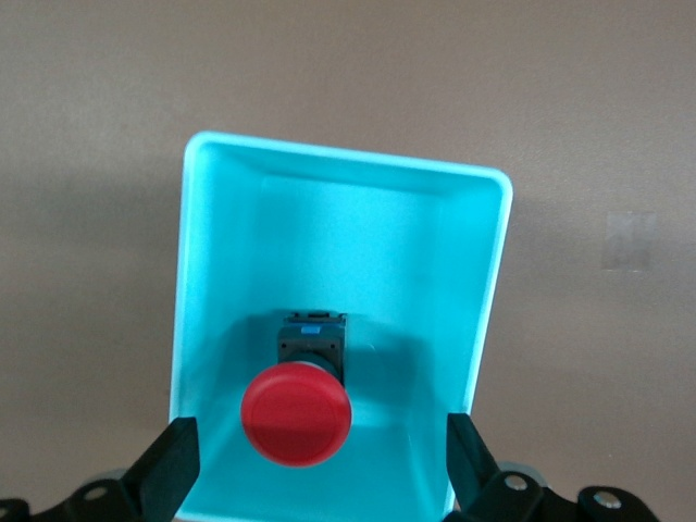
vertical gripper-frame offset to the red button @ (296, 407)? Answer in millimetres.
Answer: Up by 16 mm.
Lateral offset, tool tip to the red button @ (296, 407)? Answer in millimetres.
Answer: Left by 8 mm.
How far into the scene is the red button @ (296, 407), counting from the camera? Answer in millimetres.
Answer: Around 143 mm.
